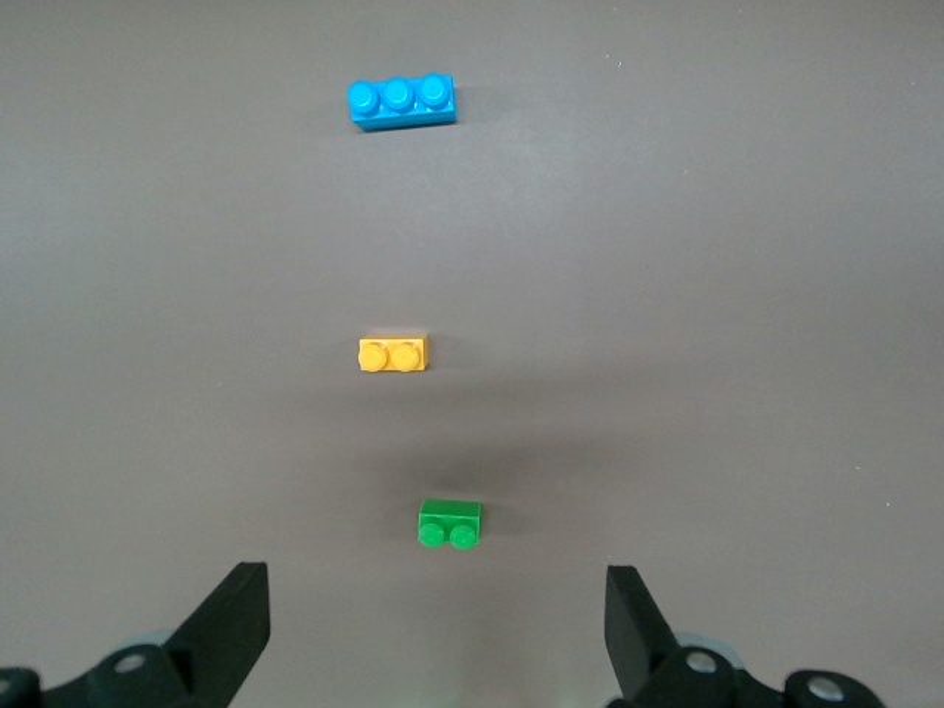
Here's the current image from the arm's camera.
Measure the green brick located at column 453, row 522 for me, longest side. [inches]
2.4 inches.
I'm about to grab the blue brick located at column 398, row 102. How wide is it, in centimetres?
4.5 centimetres.
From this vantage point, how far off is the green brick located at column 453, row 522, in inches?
23.0 inches.
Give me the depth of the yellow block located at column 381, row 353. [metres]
0.548 metres.
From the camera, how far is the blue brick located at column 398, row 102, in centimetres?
50.9 centimetres.
